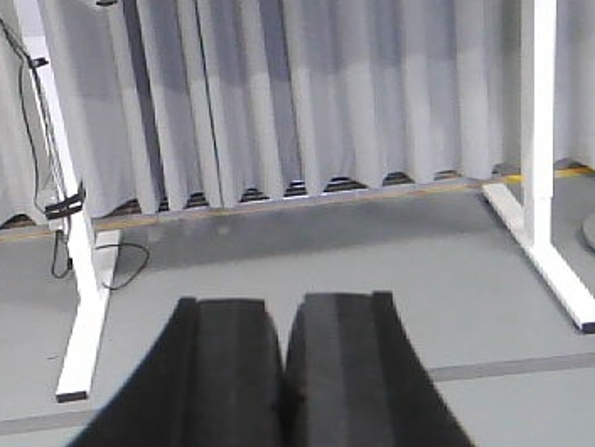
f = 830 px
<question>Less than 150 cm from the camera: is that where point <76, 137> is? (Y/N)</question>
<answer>N</answer>
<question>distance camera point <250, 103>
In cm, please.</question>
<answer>I'd estimate 218.5 cm.</answer>
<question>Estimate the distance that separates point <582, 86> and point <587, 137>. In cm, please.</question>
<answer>About 14.6 cm apart.</answer>
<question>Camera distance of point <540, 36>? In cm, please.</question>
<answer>Looks like 170.8 cm.</answer>
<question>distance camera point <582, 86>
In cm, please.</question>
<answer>It's about 225.2 cm away.</answer>
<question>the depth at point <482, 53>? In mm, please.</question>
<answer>2177 mm, roughly.</answer>
